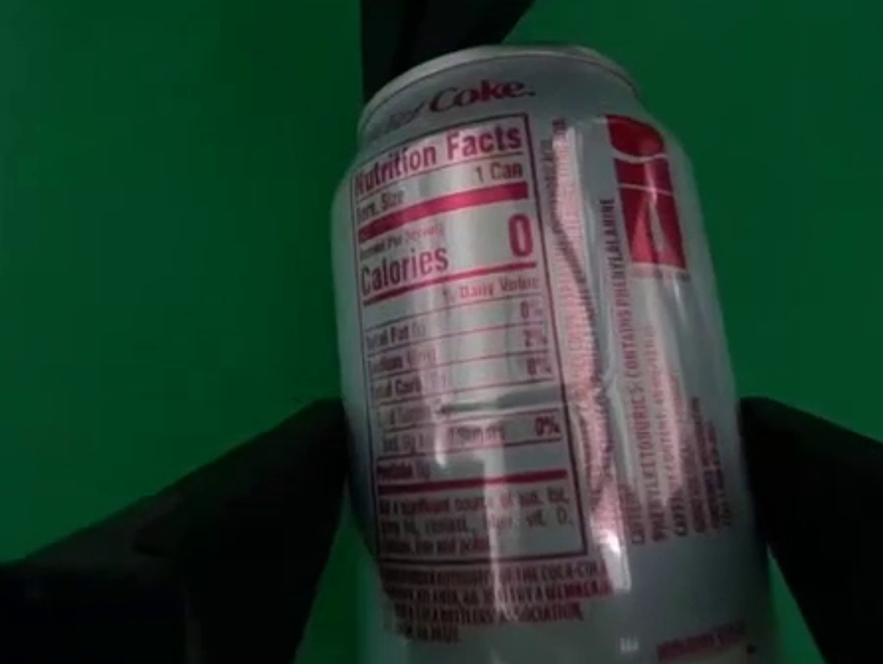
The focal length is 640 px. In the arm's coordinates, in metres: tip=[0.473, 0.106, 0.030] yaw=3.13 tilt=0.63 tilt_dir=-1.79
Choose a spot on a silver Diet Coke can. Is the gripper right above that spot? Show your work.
Silver Diet Coke can: pixel (545, 353)
Spot straight below the gripper: (537, 431)
Offset right in the picture ~ -0.006 m
Offset up in the picture ~ 0.007 m
Picture right, in the arm's axes = (cos(yaw), sin(yaw)) = (cos(3.13), sin(3.13)) = (-1.000, 0.012)
Picture up, in the arm's axes = (-sin(yaw), cos(yaw)) = (-0.012, -1.000)
Move = offset right * picture right + offset up * picture up = -0.006 * (-1.000, 0.012) + 0.007 * (-0.012, -1.000) = (0.006, -0.007) m
Goal = tip + move = (0.473, 0.106) + (0.006, -0.007) = (0.479, 0.099) m
Distance to move = sqrt(0.006**2 + (-0.007)**2) = 0.009 m
Lined up (within 0.02 m)? 0.009 < 0.02, so yes
